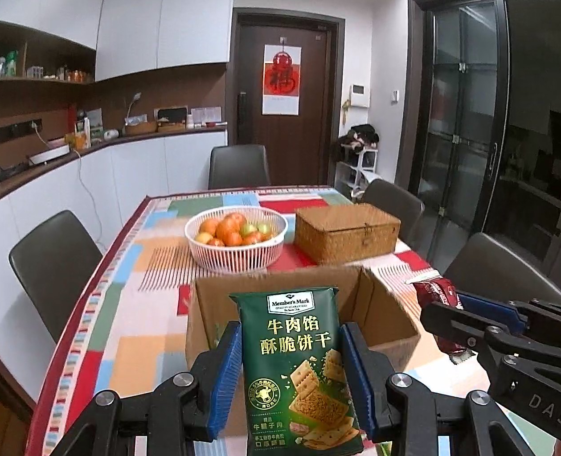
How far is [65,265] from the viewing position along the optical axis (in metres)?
0.678

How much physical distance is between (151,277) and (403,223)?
2.507 ft

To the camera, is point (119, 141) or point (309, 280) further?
point (119, 141)

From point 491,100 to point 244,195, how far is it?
57.16 inches

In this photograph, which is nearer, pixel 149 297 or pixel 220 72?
pixel 149 297

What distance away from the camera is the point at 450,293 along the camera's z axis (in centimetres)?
14.3

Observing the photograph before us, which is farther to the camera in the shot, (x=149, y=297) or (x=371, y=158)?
(x=371, y=158)

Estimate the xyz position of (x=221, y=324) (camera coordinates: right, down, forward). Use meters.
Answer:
(-0.083, 0.131, 0.354)

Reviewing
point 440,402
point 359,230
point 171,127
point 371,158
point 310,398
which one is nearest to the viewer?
point 440,402

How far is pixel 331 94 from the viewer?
88.63 inches

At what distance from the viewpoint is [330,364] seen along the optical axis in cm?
10.2

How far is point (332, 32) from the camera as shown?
2.024m

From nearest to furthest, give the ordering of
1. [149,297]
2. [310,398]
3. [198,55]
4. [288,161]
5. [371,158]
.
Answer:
[310,398] → [149,297] → [198,55] → [371,158] → [288,161]

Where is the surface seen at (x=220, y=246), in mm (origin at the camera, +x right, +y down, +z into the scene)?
(-129, 39, 583)

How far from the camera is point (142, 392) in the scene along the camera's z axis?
0.310 meters

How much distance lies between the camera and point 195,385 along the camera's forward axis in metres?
0.070

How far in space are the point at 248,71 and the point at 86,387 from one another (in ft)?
8.048

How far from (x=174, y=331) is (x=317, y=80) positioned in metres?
2.480

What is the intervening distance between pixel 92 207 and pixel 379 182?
62.44 inches

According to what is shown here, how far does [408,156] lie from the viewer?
1858 millimetres

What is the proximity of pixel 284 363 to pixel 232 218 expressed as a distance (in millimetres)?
659

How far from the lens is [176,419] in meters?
0.055

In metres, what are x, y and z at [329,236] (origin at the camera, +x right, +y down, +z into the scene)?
(0.111, 0.019, 0.609)
